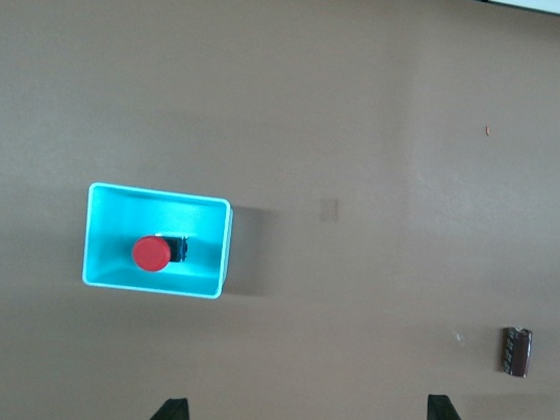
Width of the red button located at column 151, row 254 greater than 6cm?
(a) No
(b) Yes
a
